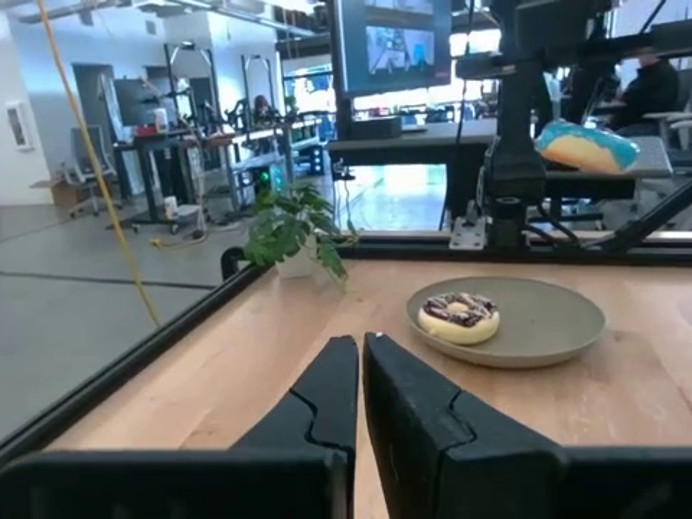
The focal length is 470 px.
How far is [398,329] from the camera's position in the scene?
53.0 cm

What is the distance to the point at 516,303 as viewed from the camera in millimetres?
553

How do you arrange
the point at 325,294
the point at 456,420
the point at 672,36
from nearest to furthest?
the point at 456,420 < the point at 672,36 < the point at 325,294

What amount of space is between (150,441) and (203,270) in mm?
2655

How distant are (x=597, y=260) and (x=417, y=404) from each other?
0.696 metres

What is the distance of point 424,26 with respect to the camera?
1414mm

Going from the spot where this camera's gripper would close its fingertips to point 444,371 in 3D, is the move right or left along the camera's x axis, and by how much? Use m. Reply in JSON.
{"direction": "right", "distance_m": 0.090}

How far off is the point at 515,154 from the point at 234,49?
15.479 feet

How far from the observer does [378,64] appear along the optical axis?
49.39 inches

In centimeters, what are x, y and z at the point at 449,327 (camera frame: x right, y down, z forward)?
(10.0, 6.7, 46.5)

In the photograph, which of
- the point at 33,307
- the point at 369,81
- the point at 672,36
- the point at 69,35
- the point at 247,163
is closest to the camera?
the point at 672,36

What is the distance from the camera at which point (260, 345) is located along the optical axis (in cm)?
51.4

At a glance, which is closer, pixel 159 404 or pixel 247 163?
pixel 159 404

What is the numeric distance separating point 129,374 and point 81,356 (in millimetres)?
1800

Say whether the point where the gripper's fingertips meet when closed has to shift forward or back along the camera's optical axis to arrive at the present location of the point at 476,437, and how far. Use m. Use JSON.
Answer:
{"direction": "back", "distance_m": 0.049}

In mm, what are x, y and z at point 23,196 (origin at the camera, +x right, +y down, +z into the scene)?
(-3538, -690, 4843)

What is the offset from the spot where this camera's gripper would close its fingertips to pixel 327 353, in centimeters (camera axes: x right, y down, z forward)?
(-0.5, -0.1, -1.7)

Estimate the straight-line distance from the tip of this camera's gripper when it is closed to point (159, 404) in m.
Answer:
0.375

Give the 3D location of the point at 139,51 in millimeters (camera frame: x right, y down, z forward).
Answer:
(-2123, -2138, 4633)

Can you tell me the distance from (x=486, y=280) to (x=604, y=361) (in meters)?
0.171

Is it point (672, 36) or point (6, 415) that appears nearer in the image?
point (672, 36)

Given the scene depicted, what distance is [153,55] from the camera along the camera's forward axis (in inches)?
186.72

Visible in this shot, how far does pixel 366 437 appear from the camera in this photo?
36.4 centimetres

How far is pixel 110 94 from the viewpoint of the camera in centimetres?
430.5

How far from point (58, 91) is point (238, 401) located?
5593 millimetres

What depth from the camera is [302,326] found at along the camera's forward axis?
0.550 metres

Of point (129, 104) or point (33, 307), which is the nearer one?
point (33, 307)
